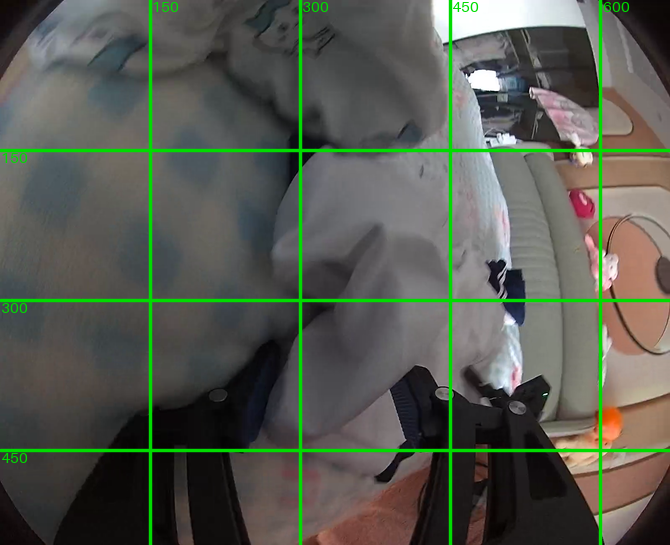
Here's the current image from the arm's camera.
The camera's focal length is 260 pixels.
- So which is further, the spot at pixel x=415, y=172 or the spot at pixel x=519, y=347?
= spot at pixel x=519, y=347
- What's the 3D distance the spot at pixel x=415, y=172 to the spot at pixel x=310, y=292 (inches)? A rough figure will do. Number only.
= 8
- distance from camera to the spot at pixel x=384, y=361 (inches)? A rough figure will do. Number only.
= 3
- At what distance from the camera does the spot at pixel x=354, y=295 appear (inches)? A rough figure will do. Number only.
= 3
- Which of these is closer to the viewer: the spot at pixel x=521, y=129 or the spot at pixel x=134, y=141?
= spot at pixel x=134, y=141
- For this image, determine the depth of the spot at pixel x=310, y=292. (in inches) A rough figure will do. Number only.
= 4
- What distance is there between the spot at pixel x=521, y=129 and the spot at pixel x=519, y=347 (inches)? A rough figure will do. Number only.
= 83
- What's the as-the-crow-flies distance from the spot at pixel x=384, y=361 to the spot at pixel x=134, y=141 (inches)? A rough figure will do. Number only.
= 4
